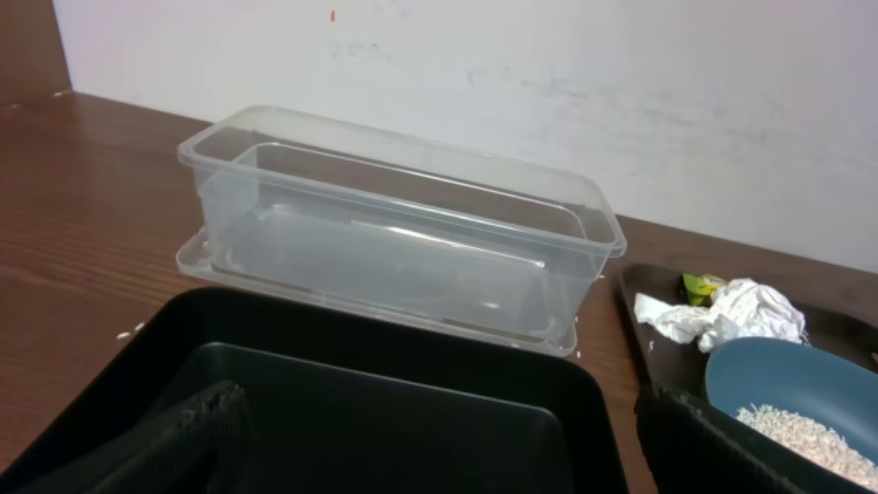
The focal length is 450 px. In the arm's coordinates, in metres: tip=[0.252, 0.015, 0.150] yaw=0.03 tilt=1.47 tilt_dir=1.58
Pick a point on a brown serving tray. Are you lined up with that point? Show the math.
Brown serving tray: pixel (672, 364)
Where the gripper would land if it went straight down: below the picture
Gap right in the picture ≈ 0.230 m
Gap up in the picture ≈ 0.202 m
Picture right, in the arm's axes = (cos(yaw), sin(yaw)) = (cos(0.03), sin(0.03)) = (1.000, 0.030)
Picture up, in the arm's axes = (-sin(yaw), cos(yaw)) = (-0.030, 1.000)
Move = gap right * picture right + gap up * picture up = 0.230 * (1.000, 0.030) + 0.202 * (-0.030, 1.000) = (0.224, 0.209) m
Goal = tip + move = (0.252, 0.015) + (0.224, 0.209) = (0.476, 0.224) m
Length of the move = sqrt(0.224^2 + 0.209^2) = 0.306 m
Lined up (within 0.02 m)? 0.306 >= 0.02, so no
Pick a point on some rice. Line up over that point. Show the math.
Rice: pixel (815, 441)
Where the gripper would land if it went straight down: below the picture
Gap right in the picture ≈ 0.308 m
Gap up in the picture ≈ 0.137 m
Picture right, in the arm's axes = (cos(yaw), sin(yaw)) = (cos(0.03), sin(0.03)) = (1.000, 0.030)
Picture up, in the arm's axes = (-sin(yaw), cos(yaw)) = (-0.030, 1.000)
Move = gap right * picture right + gap up * picture up = 0.308 * (1.000, 0.030) + 0.137 * (-0.030, 1.000) = (0.304, 0.146) m
Goal = tip + move = (0.252, 0.015) + (0.304, 0.146) = (0.556, 0.161) m
Length of the move = sqrt(0.304^2 + 0.146^2) = 0.337 m
Lined up before moving (within 0.02 m)? 0.337 >= 0.02, so no
